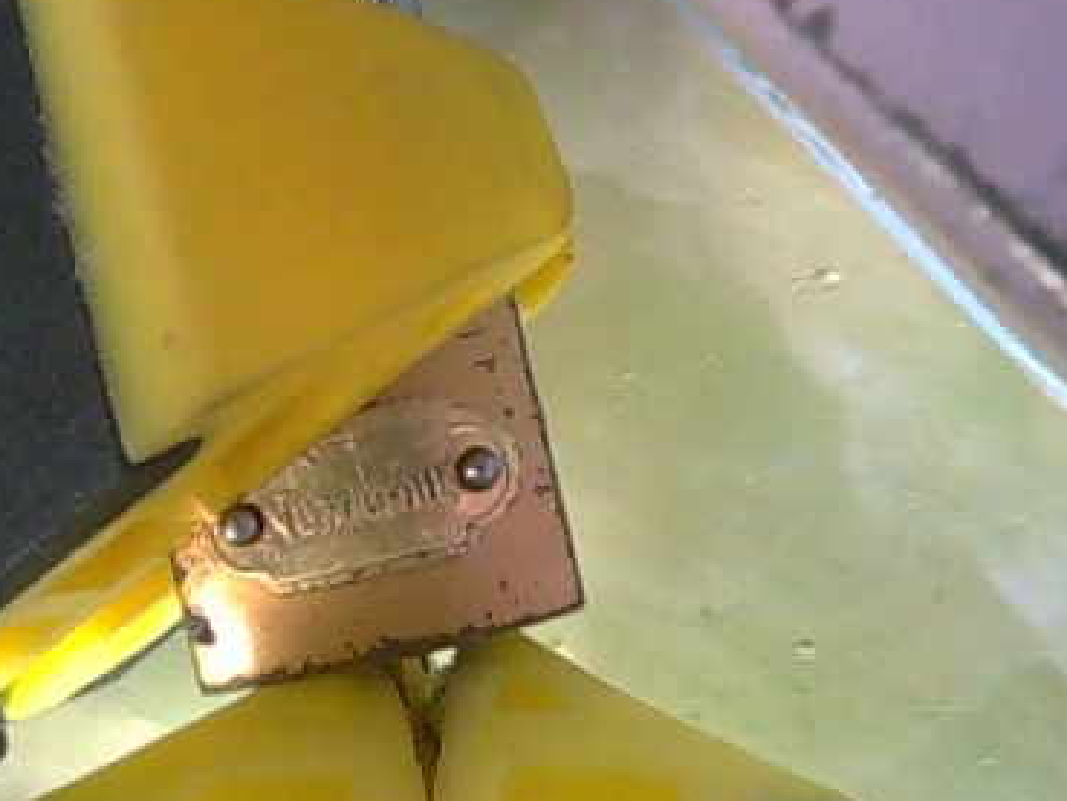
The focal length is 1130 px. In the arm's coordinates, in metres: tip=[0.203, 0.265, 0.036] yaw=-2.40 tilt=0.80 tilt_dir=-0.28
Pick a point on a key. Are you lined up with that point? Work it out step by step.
Key: pixel (417, 672)
Where the gripper would land if lowered straight down: (543, 663)
Offset right in the image ≈ 0.004 m
Offset up in the image ≈ 0.004 m
Image right, in the arm's axes = (cos(yaw), sin(yaw)) = (cos(-2.40), sin(-2.40)) = (-0.737, -0.675)
Image up, in the arm's axes = (-sin(yaw), cos(yaw)) = (0.675, -0.737)
Move = offset right × image right + offset up × image up = 0.004 × (-0.737, -0.675) + 0.004 × (0.675, -0.737) = (0.000, -0.006) m
New position = tip + move = (0.203, 0.265) + (0.000, -0.006) = (0.203, 0.259) m
Distance to move = √(0.000² + (-0.006)²) = 0.006 m
Lined up (within 0.02 m)? 0.006 < 0.02, so yes
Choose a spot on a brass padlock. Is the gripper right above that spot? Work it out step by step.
Brass padlock: pixel (386, 504)
Where the gripper would land if lowered straight down: (543, 663)
Offset right in the image ≈ 0.006 m (measured in the arm's xy plane; from this camera angle, the point appears left of the landing spot)
Offset up in the image ≈ 0.017 m
Image right, in the arm's axes = (cos(yaw), sin(yaw)) = (cos(-2.40), sin(-2.40)) = (-0.737, -0.675)
Image up, in the arm's axes = (-sin(yaw), cos(yaw)) = (0.675, -0.737)
Move = offset right × image right + offset up × image up = 0.006 × (-0.737, -0.675) + 0.017 × (0.675, -0.737) = (0.007, -0.017) m
New position = tip + move = (0.203, 0.265) + (0.007, -0.017) = (0.210, 0.248) m
Distance to move = √(0.007² + (-0.017)²) = 0.018 m
Lined up (within 0.02 m)? 0.018 < 0.02, so yes
